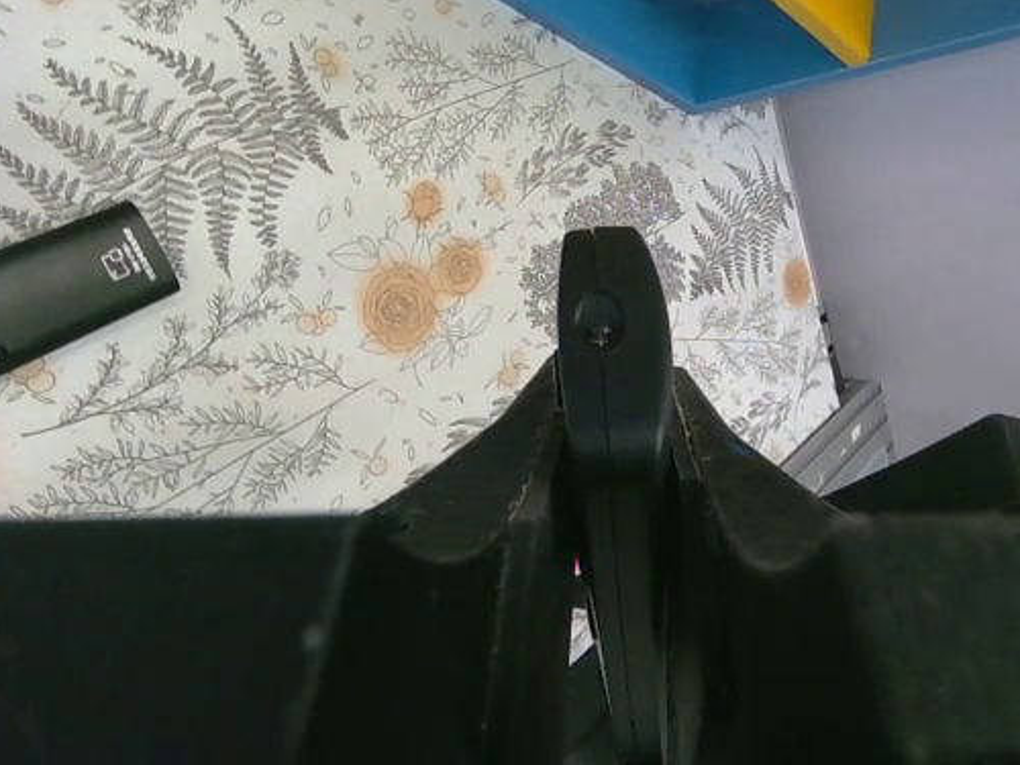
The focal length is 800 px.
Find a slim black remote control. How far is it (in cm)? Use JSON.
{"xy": [70, 280], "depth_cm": 28.6}
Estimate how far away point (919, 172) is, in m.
0.64
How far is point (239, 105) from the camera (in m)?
0.34
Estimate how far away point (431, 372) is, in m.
0.41
